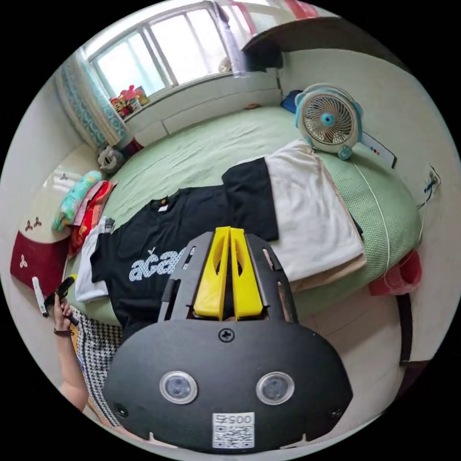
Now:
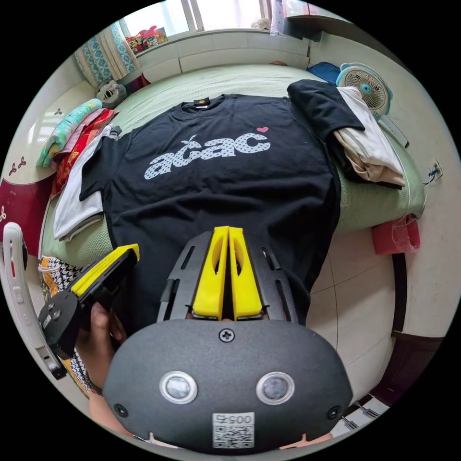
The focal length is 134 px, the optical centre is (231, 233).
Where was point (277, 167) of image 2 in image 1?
hidden
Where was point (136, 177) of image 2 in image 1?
[125, 276]
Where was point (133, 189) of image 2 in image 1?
[123, 285]
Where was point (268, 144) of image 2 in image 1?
hidden
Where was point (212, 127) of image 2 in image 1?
[166, 238]
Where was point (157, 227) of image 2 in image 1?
[137, 317]
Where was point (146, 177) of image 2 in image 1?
[130, 279]
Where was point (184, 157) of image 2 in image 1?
[149, 268]
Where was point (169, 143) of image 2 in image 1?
[142, 250]
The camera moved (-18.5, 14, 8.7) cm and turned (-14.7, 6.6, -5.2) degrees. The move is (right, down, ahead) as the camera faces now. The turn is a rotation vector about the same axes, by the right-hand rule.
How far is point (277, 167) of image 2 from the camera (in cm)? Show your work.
In image 1: hidden, so can't triangulate
Estimated depth ≈ 19.4 cm
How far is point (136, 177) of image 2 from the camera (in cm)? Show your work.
In image 1: (125, 276)
Lens distortion: too large to triangulate
Estimated depth ≈ 23.0 cm
